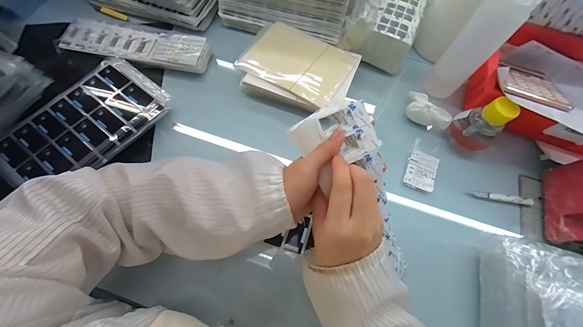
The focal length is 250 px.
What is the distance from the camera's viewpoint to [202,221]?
0.259m

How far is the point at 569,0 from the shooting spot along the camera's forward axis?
1.393ft

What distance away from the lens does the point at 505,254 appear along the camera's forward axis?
0.341m

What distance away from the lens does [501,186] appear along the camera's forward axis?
19.96 inches

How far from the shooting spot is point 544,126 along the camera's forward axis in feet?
1.453

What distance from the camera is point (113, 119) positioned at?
0.428m

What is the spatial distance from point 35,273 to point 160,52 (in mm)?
415

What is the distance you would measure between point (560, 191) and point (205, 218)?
552 mm

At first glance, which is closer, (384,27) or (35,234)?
(35,234)

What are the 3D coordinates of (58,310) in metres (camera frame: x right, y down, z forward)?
(-0.206, 0.130, 0.218)

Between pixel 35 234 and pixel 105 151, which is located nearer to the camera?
pixel 35 234

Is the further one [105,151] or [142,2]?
[142,2]

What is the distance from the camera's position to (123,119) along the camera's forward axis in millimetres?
429

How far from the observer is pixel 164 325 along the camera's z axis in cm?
26.2

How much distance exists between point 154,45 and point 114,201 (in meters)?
0.368

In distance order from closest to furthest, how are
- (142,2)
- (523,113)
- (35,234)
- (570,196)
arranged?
(35,234)
(570,196)
(523,113)
(142,2)

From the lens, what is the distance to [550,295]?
0.293m

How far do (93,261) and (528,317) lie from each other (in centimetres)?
50.7

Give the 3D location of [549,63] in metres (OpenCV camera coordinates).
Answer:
(0.507, -0.197, 0.485)

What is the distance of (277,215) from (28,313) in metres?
0.208

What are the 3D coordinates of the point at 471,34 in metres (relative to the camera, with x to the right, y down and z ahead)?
(0.285, -0.204, 0.390)

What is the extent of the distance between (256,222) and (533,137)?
1.787 ft

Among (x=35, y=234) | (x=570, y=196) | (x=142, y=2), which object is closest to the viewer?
(x=35, y=234)
